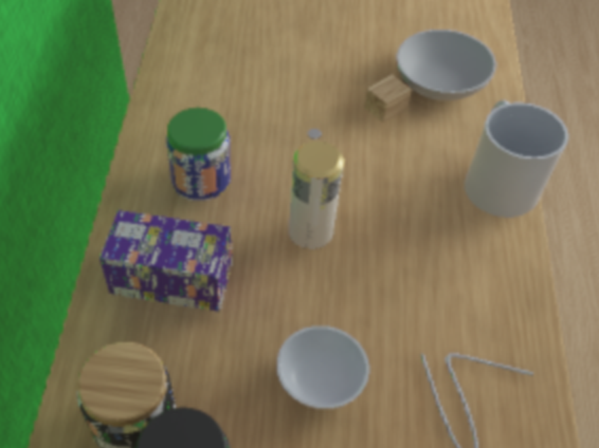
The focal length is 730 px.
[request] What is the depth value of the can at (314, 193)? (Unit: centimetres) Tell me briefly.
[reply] Roughly 79.0 cm.
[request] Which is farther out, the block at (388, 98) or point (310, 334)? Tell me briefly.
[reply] Probably the block at (388, 98).
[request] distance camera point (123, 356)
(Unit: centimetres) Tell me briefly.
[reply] 66.6 cm, roughly.
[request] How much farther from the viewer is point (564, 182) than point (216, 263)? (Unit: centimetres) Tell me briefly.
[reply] About 124.9 cm.
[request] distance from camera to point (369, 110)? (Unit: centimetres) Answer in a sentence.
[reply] I'd estimate 102.6 cm.
